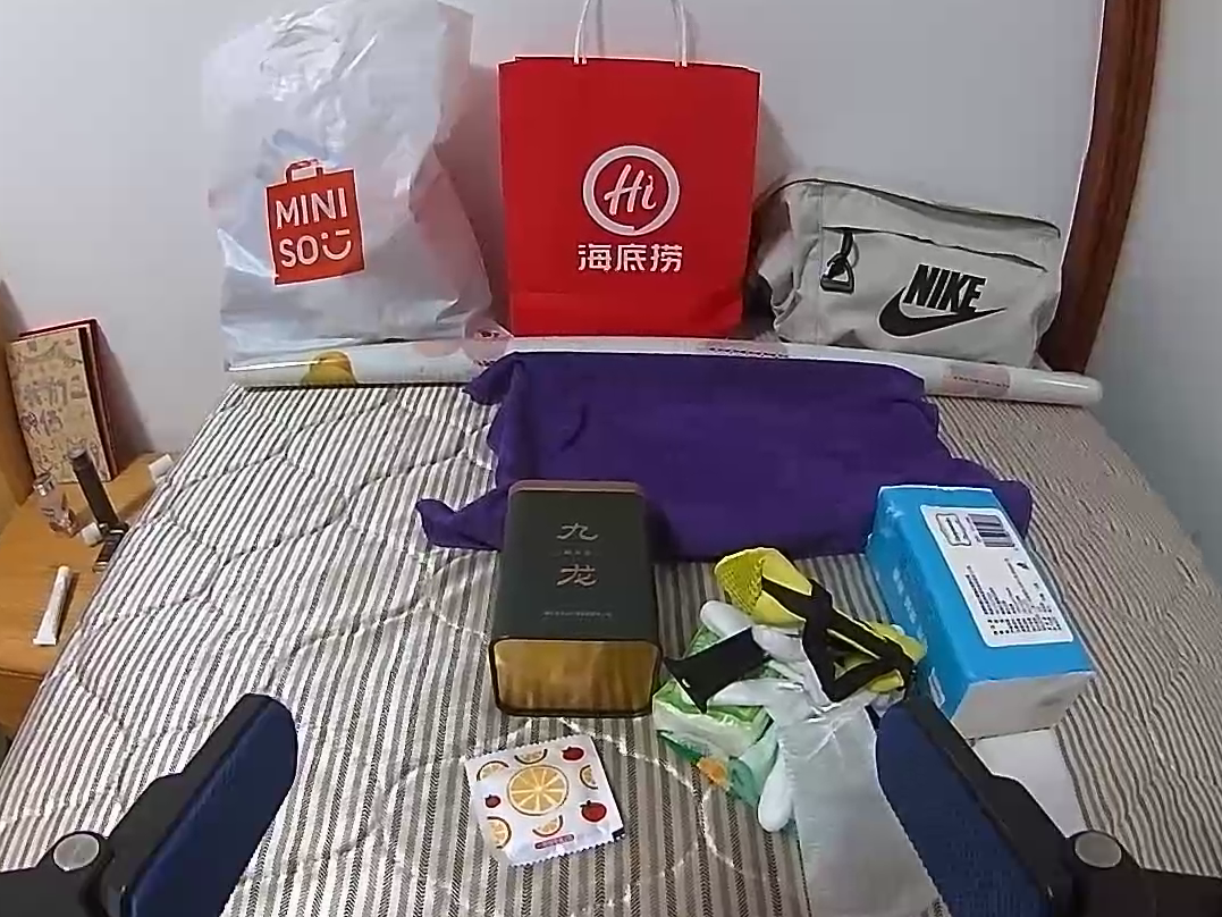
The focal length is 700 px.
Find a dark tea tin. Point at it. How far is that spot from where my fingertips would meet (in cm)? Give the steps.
Where the fingertips would meet: at (588, 683), depth ≈ 13.1 cm
Dark tea tin: at (572, 599), depth ≈ 32.8 cm
Forward = object depth - fingertip depth = 32.8 - 13.1 = 19.7 cm
Right of the fingertips ≈ -0.8 cm
Down from the fingertips ≈ 1.1 cm
Total distance = √(forward² + right² + down²) = √(19.7² + (-0.8)² + 1.1²) = 19.7 cm
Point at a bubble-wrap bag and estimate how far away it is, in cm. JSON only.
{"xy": [850, 826], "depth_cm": 26.6}
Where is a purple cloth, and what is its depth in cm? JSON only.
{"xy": [714, 452], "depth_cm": 52.6}
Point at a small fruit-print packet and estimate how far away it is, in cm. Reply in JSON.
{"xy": [542, 794], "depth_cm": 30.9}
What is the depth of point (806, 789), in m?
0.28
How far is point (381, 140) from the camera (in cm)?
49.9
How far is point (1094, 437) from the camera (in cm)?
59.0
